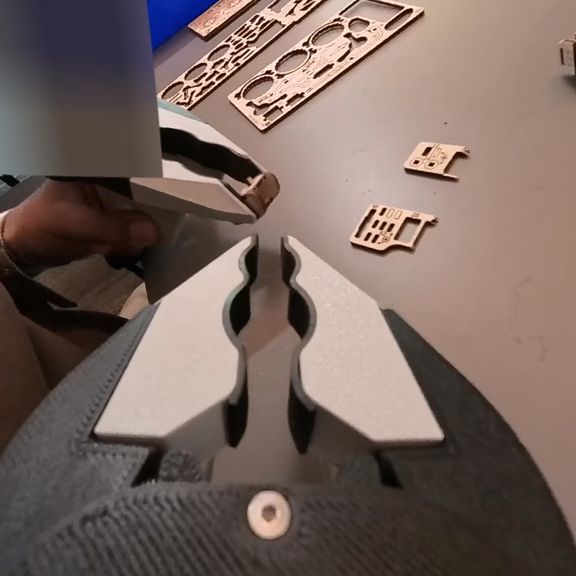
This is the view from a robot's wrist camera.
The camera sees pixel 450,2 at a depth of 28 centimeters.
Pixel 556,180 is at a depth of 17 centimeters.
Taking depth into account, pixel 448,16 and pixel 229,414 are 34 centimeters apart.
